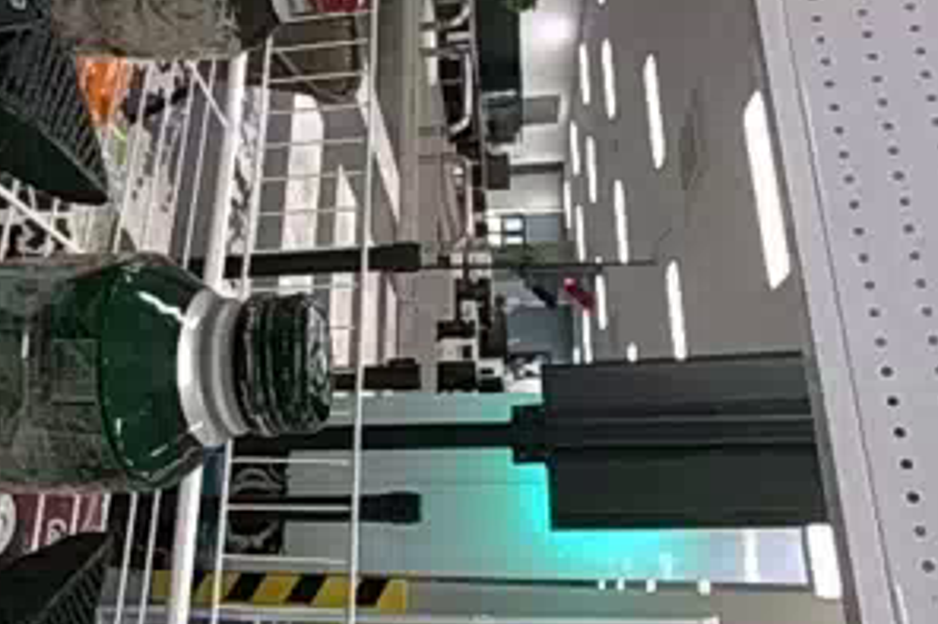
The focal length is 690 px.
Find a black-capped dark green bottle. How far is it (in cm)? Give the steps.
Location: (30, 375)
Edge pixels: (66, 261), (75, 489)
Size in the image = sqrt((75 - 66)^2 + (489 - 261)^2) = 228 px
True size ≈ 5.8 cm
Distance = focal length * true size / size in the image = 690 * 5.8 / 228 = 17.6 cm
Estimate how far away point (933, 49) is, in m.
0.40
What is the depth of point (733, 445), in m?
1.27
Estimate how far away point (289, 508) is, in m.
1.57
